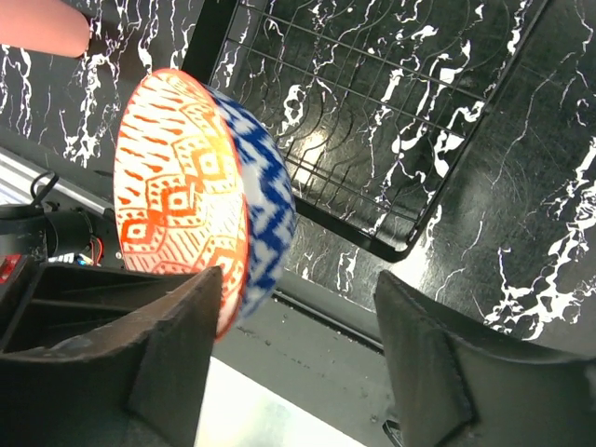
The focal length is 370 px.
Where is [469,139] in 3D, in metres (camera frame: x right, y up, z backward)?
(0.163, 0.085, -0.351)

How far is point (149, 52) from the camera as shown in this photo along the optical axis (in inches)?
18.12

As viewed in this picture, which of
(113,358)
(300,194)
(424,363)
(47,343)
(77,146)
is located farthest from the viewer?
(77,146)

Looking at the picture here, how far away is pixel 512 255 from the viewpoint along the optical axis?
1.159ft

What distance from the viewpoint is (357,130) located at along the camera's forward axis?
1.269 feet

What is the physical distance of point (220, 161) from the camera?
17.4 centimetres

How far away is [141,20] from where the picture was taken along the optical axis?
458 mm

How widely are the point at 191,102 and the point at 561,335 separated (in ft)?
1.277

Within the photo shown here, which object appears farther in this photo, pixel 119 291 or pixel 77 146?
pixel 77 146

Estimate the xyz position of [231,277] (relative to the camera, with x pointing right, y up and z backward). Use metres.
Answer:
(-0.035, -0.025, -0.180)

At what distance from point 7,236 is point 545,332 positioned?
22.81 inches

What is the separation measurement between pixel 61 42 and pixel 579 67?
0.579 m

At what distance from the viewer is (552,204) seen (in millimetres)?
335

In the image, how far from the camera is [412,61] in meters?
0.358

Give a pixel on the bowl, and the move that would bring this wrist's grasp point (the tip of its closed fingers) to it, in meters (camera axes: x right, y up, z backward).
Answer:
[201, 209], offset (-0.051, 0.029, -0.043)

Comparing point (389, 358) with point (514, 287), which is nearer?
point (389, 358)

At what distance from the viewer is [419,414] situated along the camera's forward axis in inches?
3.65

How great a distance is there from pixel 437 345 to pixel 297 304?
1.222 feet
